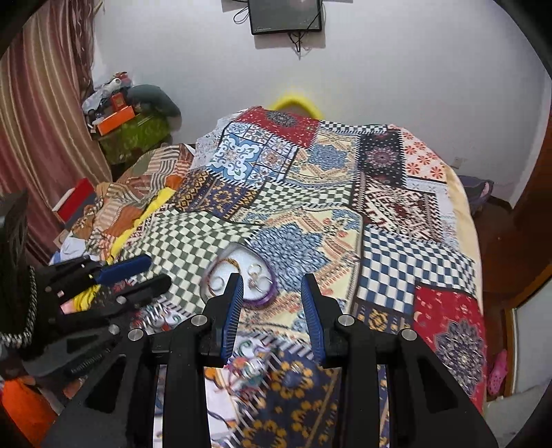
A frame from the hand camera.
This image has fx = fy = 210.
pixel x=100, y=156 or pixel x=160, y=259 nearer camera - Pixel x=160, y=259
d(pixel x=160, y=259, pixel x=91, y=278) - 20.2 centimetres
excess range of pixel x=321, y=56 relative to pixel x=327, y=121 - 22.5 centimetres
